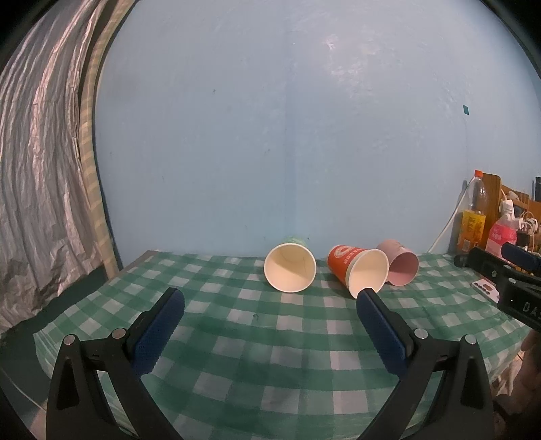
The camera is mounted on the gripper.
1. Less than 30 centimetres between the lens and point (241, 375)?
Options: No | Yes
Yes
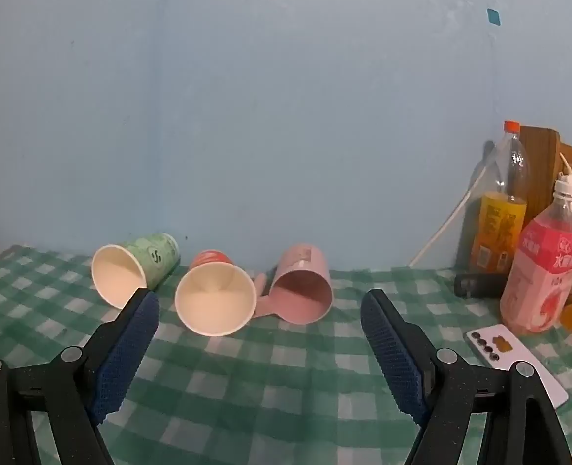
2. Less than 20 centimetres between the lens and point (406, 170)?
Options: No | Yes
No
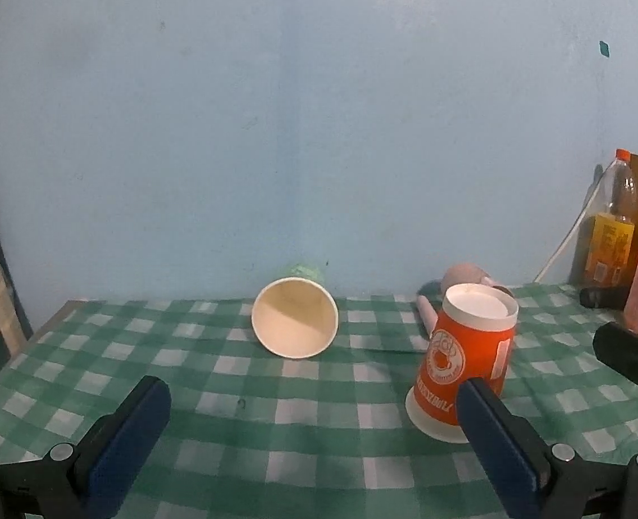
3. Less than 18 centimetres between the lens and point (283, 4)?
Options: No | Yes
No
